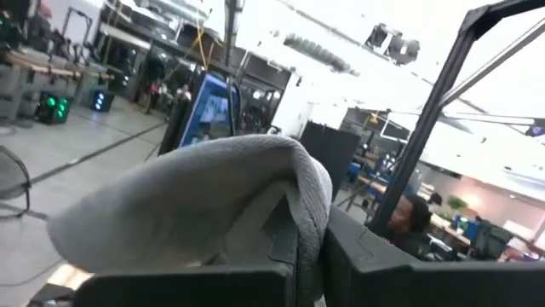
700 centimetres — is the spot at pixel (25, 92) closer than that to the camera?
Yes
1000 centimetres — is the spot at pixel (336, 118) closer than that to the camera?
Yes
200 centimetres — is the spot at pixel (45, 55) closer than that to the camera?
No
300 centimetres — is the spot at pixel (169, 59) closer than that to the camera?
No
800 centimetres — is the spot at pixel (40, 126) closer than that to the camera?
Yes
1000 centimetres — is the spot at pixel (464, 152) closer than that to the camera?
Yes
